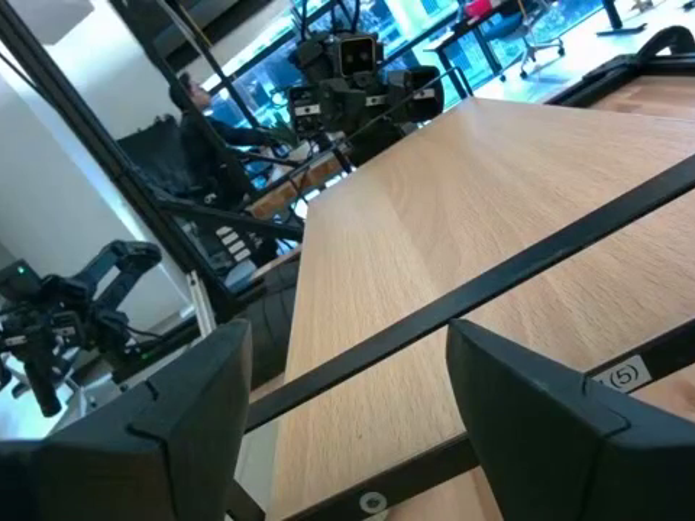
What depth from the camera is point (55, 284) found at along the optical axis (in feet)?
2.53

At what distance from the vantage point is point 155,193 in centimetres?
74.6

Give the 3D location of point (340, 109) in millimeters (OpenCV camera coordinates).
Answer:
(-8, -177, 550)

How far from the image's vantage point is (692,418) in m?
0.26

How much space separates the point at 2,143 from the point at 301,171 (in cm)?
348.1

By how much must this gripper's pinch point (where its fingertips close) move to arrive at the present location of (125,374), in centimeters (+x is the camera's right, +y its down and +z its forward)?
(-42.4, 19.7, 75.0)

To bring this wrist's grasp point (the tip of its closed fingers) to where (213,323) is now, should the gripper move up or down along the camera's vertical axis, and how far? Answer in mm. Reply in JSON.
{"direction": "down", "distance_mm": 84}

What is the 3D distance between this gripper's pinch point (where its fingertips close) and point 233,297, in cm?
73.6

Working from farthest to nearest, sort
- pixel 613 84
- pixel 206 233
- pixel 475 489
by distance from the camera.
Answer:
pixel 206 233 > pixel 613 84 > pixel 475 489

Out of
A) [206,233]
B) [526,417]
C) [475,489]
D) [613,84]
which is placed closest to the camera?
[526,417]

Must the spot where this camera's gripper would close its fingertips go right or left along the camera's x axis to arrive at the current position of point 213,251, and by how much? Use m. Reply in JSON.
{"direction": "left", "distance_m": 0.259}

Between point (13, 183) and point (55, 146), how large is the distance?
1.629 ft

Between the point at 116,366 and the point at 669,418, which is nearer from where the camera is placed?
the point at 669,418

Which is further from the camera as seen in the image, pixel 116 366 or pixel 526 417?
pixel 116 366

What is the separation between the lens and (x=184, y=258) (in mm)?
771

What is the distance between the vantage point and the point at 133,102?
12.786 feet

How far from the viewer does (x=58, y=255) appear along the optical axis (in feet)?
13.27

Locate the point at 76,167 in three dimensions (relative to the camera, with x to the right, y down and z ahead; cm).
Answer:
(-235.8, -81.2, 390.8)

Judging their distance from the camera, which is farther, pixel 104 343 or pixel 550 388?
pixel 104 343

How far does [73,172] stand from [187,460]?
458.5 cm

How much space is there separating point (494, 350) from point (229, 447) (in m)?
0.05

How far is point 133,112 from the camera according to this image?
3918mm

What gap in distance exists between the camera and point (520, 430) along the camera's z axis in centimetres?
7.8

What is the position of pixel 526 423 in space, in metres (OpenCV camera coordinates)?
(0.028, 0.026, 0.076)

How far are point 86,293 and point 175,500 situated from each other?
2.843 feet

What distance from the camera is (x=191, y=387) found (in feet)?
0.23

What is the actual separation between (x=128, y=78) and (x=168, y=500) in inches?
176.78
